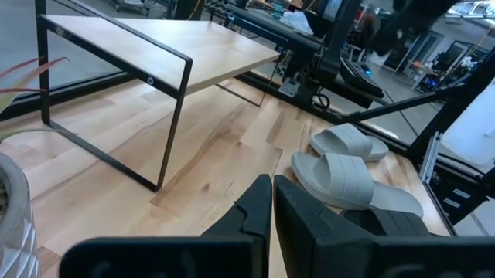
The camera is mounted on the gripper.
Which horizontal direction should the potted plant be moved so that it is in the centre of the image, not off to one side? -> right
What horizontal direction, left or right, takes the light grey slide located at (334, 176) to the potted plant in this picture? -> left
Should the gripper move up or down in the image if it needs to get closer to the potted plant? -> down
